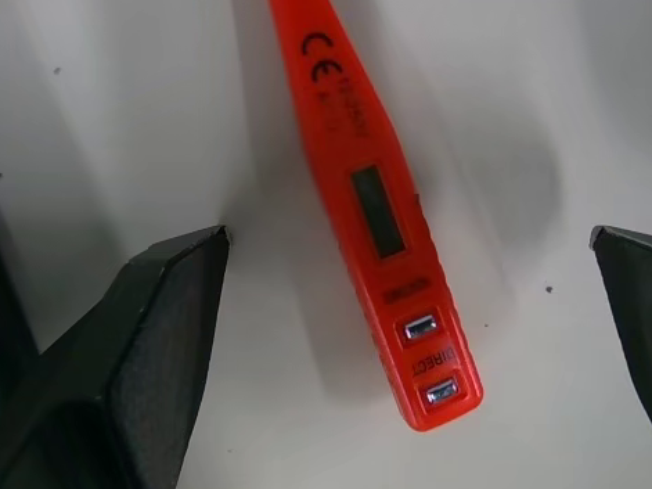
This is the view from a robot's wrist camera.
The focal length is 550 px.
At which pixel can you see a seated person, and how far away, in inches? No seated person visible.
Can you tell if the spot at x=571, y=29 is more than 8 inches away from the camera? No.
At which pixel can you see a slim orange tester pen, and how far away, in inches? x=367, y=198, 4 inches
